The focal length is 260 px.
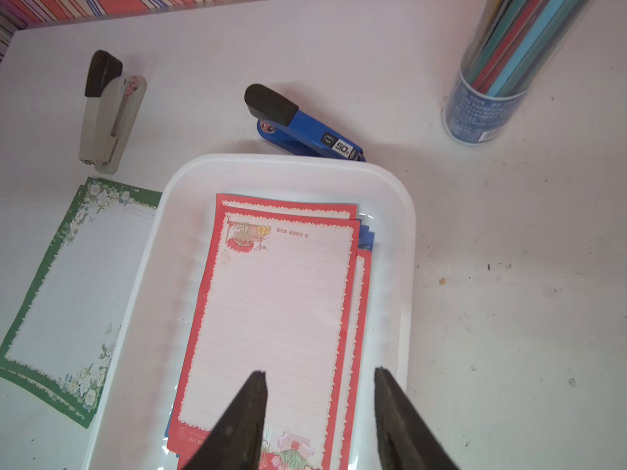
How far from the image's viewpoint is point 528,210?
0.26 m

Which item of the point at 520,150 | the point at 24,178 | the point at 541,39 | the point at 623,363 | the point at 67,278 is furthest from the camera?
the point at 24,178

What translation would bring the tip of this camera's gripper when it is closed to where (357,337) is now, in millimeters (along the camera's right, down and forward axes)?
(41, 48, 173)

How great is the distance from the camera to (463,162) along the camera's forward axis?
0.951ft

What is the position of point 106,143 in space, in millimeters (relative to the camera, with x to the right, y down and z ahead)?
(-296, -123, 388)

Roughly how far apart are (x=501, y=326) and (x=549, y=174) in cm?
15.8

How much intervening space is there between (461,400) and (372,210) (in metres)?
0.19

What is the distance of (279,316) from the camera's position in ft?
0.96

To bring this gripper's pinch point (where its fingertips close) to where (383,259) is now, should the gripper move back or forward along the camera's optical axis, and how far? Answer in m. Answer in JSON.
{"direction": "forward", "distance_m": 0.184}

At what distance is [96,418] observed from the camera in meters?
0.24

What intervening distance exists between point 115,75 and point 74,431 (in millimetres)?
434

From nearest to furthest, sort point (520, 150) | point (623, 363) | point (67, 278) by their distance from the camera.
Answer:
point (623, 363) < point (520, 150) < point (67, 278)

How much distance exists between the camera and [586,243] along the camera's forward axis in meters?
0.24

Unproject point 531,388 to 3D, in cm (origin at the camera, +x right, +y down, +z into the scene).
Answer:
(19.5, 12.7, 22.8)

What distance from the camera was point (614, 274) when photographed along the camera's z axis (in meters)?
0.23

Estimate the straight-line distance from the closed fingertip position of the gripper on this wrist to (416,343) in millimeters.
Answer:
195

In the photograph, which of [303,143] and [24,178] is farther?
[24,178]

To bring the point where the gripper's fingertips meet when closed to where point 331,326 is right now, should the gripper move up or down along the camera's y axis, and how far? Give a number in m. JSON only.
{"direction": "down", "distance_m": 0.039}

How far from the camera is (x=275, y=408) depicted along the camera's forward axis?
0.27m

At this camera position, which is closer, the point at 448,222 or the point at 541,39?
the point at 541,39

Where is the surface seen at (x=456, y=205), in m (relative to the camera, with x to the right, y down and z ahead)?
(0.155, -0.030, 0.279)

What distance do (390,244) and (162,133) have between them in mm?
362

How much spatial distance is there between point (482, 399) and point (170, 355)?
0.32 metres

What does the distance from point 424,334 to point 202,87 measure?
0.44 m

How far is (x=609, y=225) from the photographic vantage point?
243 millimetres

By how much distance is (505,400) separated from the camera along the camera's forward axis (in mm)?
230

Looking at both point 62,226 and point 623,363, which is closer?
point 623,363
